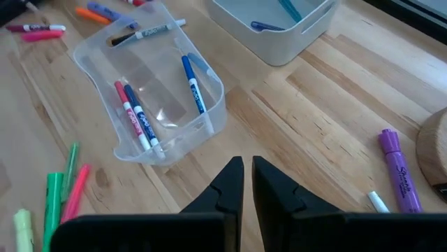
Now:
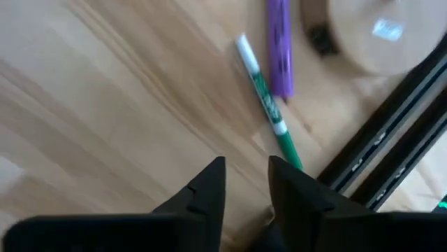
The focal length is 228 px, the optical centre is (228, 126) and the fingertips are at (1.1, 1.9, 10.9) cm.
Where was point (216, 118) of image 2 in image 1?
out of view
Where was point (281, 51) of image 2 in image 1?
[410, 202]
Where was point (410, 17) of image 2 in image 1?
out of view
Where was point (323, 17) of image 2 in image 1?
[445, 179]
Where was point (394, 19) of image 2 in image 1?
out of view
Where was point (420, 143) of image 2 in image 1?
out of view
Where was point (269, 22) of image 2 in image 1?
[394, 181]
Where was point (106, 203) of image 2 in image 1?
out of view
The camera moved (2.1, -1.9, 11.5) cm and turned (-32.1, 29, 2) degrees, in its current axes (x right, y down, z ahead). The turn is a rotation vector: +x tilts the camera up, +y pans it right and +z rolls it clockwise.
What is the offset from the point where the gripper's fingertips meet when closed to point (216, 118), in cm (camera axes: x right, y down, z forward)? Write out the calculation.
In image 1: out of view, so can't triangulate
Depth by eye ≈ 19.6 cm
Right of the camera = (x - centre x) · depth / focal length = (216 - 228) · 19.6 / 228 = -1.0 cm
Down from the camera = (y - centre y) · depth / focal length = (118 - 126) · 19.6 / 228 = -0.7 cm
Offset = (right, down, depth) - fingertips = (-1.0, -0.7, 19.6) - (1.1, 1.9, 10.9) = (-2.1, -2.6, 8.7) cm
Between the fingers? no
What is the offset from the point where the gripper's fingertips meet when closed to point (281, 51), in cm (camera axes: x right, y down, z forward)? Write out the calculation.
In image 1: (410, 202)
Lens distortion: too large to triangulate
Depth by eye ≈ 18.6 cm
Right of the camera = (x - centre x) · depth / focal length = (281 - 228) · 18.6 / 228 = 4.3 cm
Down from the camera = (y - centre y) · depth / focal length = (51 - 126) · 18.6 / 228 = -6.1 cm
Offset = (right, down, depth) - fingertips = (4.3, -6.1, 18.6) - (1.1, 1.9, 10.9) = (3.2, -8.0, 7.7) cm
Between the fingers? no
